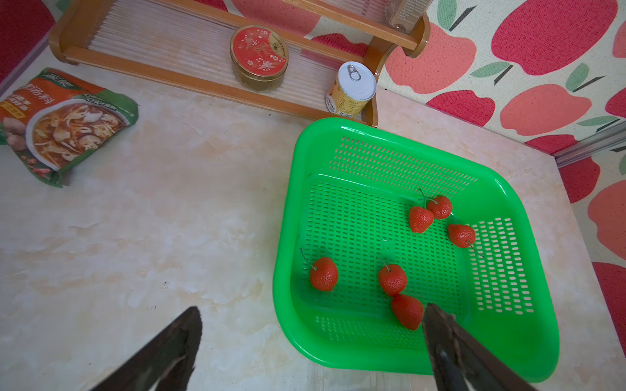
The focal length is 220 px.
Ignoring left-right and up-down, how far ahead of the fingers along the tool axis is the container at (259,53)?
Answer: 14.4 inches in the pointing direction.
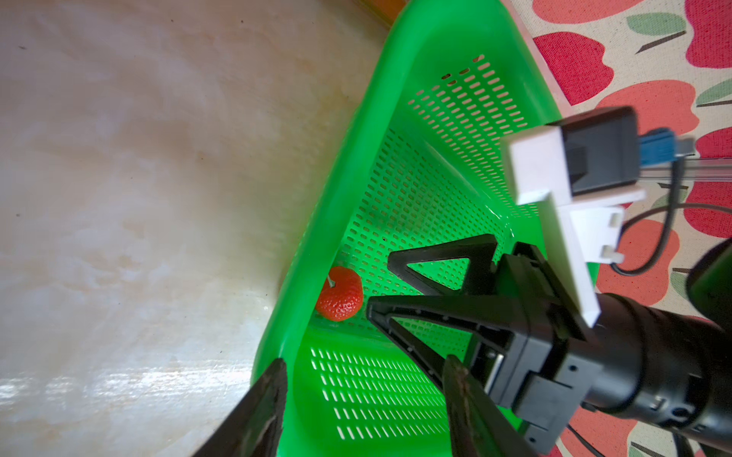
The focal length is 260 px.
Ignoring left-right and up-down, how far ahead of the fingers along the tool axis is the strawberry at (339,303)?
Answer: 3.3 inches in the pointing direction.
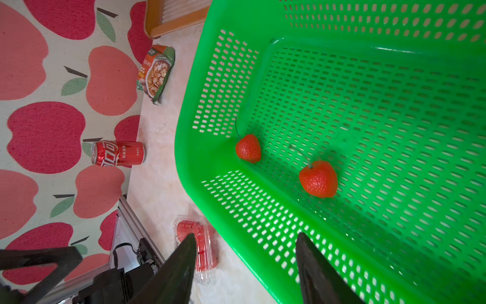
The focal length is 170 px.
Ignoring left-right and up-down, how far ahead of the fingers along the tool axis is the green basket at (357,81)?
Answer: 5.8 inches in the pointing direction.
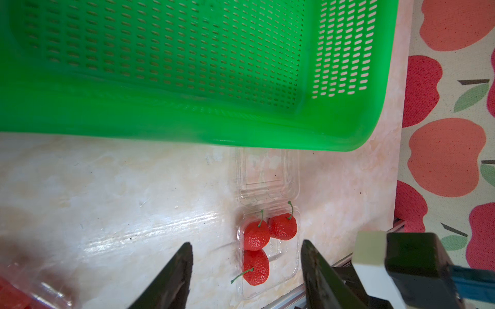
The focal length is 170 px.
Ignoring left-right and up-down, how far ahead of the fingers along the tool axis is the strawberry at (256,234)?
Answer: 3.5 inches in the pointing direction.
